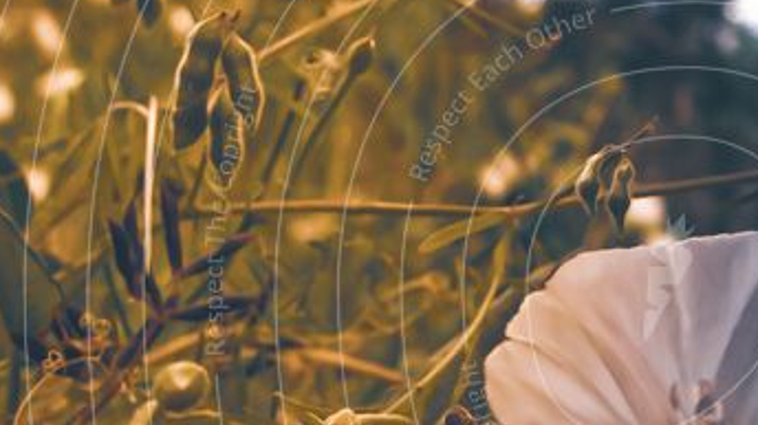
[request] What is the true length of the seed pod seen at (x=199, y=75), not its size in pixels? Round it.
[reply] 1 cm
